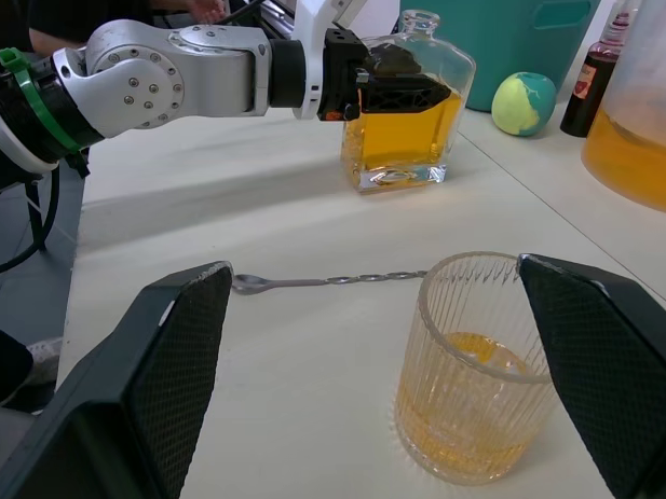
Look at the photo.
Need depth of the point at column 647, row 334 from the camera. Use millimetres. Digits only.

63

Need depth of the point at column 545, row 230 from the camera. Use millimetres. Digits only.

355

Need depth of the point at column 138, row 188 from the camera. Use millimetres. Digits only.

374

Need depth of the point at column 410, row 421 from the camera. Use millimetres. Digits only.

198

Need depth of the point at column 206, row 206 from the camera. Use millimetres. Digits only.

359

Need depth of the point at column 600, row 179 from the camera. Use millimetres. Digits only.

404

